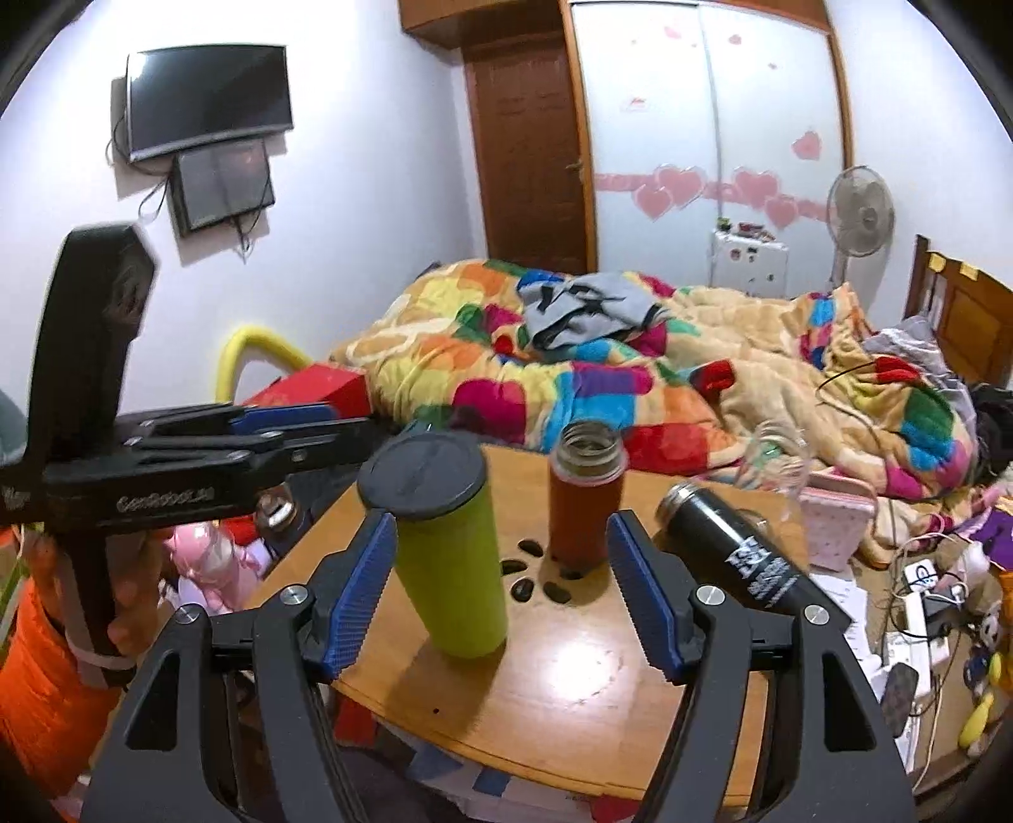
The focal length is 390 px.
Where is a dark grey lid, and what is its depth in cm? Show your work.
Location: (423, 475)
Endpoints: (358, 487), (486, 465)
Span in pixels = sqrt((486 - 358)**2 + (487 - 465)**2) = 130 px
Real span ~ 6.2 cm
Distance from the camera = focal length * real span / span in pixels = 390 * 6.2 / 130 = 18.6 cm
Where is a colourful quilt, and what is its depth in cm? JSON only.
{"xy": [733, 361], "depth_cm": 62.1}
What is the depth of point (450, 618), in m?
0.215
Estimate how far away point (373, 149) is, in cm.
162.4
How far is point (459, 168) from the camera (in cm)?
244.9
